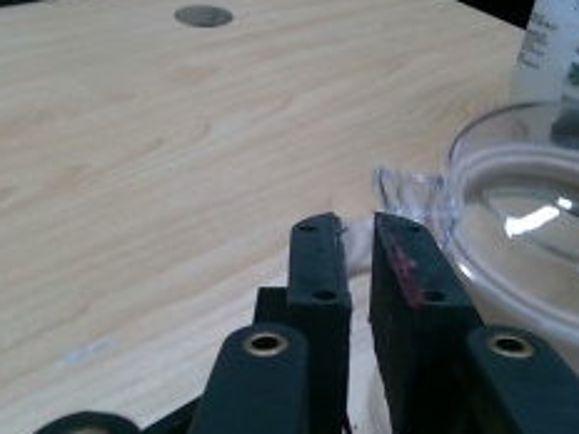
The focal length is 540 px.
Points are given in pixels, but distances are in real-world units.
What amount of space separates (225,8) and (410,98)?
19.7cm

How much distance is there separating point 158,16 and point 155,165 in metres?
0.213

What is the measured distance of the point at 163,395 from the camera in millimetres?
197

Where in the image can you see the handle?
(395, 185)

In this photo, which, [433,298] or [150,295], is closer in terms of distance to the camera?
[433,298]

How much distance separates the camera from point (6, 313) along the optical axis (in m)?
0.219

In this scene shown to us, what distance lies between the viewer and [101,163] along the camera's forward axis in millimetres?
299

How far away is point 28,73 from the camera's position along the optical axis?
0.365m

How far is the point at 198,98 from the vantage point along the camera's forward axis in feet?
1.179

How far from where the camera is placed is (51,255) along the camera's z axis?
0.245 meters

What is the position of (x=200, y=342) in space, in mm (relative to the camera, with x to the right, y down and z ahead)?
(-35, 50, 215)

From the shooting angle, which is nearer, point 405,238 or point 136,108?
point 405,238

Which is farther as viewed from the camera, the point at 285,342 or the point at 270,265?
the point at 270,265

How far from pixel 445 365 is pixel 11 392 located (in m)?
0.174

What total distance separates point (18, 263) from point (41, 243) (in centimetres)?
1.4

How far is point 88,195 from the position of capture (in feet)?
0.911

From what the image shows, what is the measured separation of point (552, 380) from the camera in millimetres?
62

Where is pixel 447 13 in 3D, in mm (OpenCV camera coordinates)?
(152, -195, 518)
